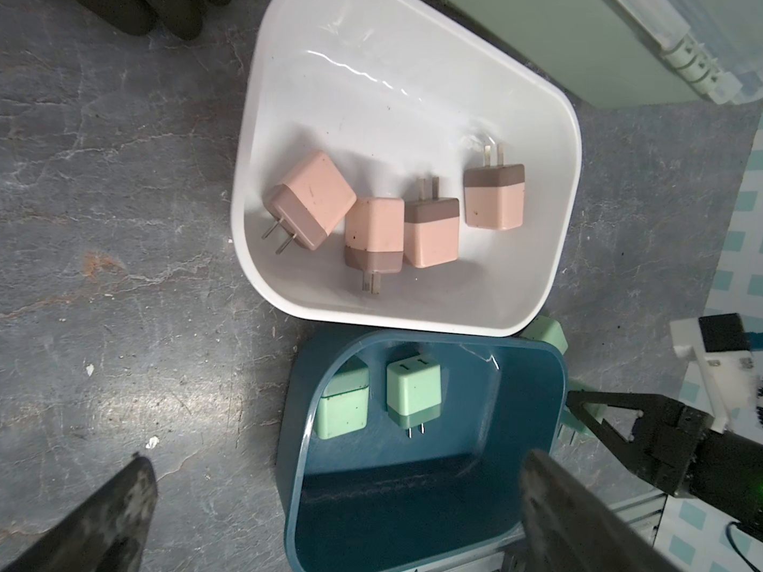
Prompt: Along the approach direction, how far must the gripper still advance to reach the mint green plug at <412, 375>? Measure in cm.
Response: ~16.3 centimeters

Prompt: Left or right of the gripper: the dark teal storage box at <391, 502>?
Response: right

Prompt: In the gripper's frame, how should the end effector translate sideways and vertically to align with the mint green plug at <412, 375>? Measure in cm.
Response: right: 6.5 centimeters and down: 10.1 centimeters

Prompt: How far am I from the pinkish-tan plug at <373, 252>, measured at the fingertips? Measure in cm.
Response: ~15.9 centimeters

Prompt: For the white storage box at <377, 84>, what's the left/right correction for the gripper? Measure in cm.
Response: right: 3.2 centimeters

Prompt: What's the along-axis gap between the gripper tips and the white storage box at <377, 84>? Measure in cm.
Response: ~22.1 centimeters

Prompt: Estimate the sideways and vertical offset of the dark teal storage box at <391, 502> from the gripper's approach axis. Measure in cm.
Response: right: 5.1 centimeters and down: 20.7 centimeters

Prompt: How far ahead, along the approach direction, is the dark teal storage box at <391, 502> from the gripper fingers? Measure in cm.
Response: ~13.4 centimeters

